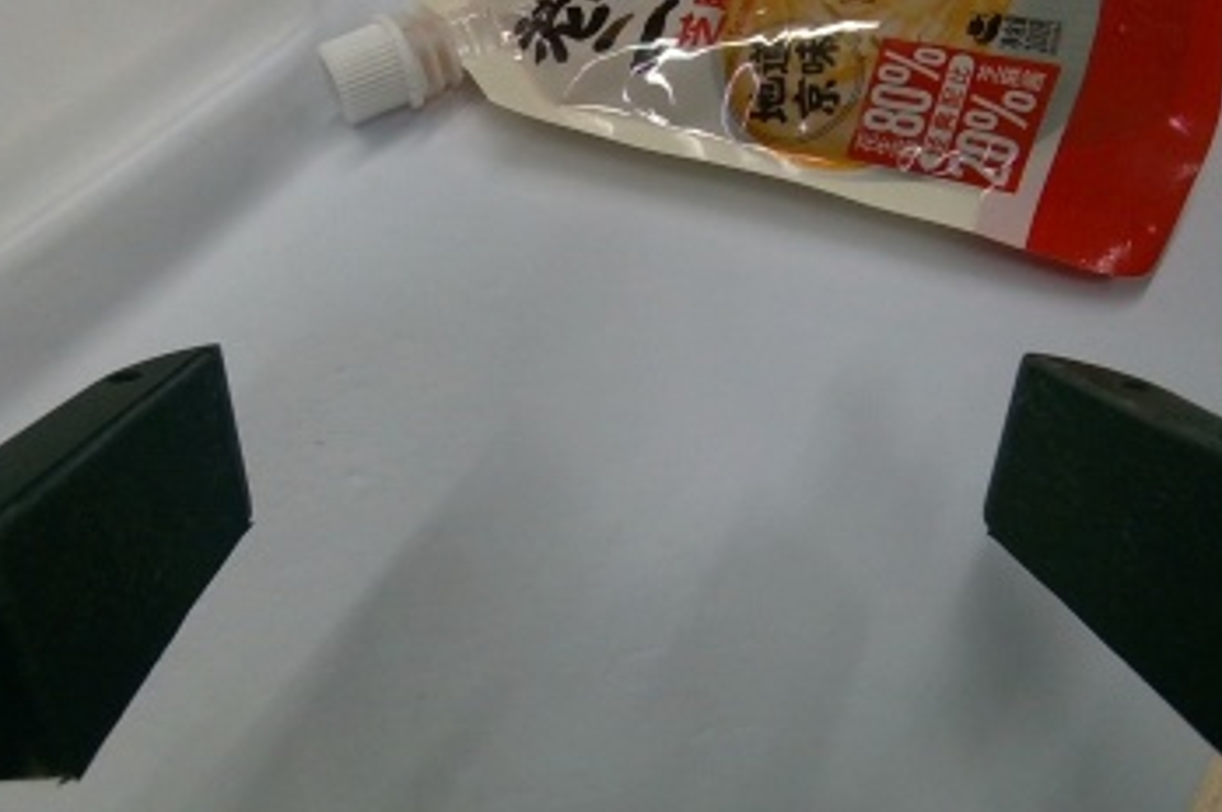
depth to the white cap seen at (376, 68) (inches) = 6.3
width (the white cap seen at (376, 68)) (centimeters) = 1.8
